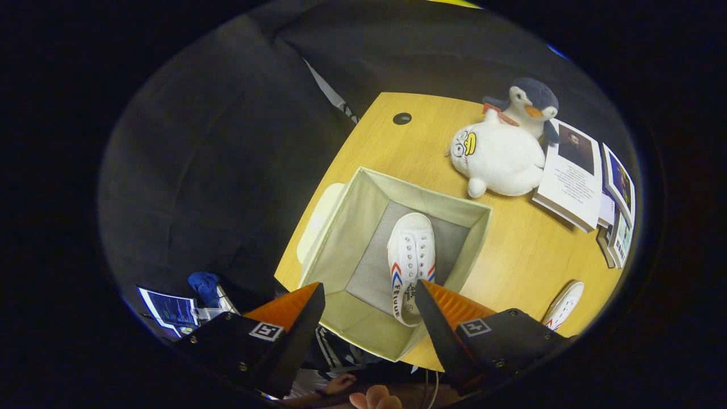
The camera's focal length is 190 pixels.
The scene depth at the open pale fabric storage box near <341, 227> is 27.7 cm.
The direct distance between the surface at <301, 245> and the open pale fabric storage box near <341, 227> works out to 28.4 cm.
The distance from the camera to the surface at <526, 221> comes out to 28.0 cm.
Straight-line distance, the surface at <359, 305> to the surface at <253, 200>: 69.9 cm.
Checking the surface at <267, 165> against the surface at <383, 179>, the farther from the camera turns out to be the surface at <267, 165>.
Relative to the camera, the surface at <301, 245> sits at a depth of 50.2 cm.
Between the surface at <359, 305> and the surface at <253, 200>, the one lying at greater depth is the surface at <253, 200>.
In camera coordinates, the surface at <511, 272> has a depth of 26.6 cm.
